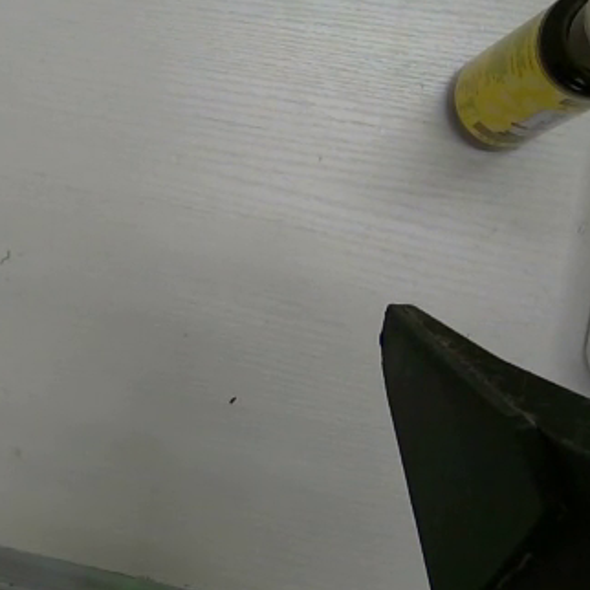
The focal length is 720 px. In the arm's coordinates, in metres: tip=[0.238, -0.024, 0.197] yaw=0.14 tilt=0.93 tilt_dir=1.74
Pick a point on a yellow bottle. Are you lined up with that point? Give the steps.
Yellow bottle: pixel (585, 48)
Going straight down, the gripper lands at: (212, 292)
Offset right in the picture ≈ 0.112 m
Offset up in the picture ≈ 0.074 m
Picture right, in the arm's axes = (cos(yaw), sin(yaw)) = (cos(0.14), sin(0.14)) = (0.990, 0.140)
Picture up, in the arm's axes = (-sin(yaw), cos(yaw)) = (-0.140, 0.990)
Move = offset right * picture right + offset up * picture up = 0.112 * (0.990, 0.140) + 0.074 * (-0.140, 0.990) = (0.101, 0.089) m
New position = tip + move = (0.238, -0.024) + (0.101, 0.089) = (0.339, 0.065) m
Distance to move = sqrt(0.101^2 + 0.089^2) = 0.135 m
Lined up (within 0.02 m)? 0.135 >= 0.02, so no
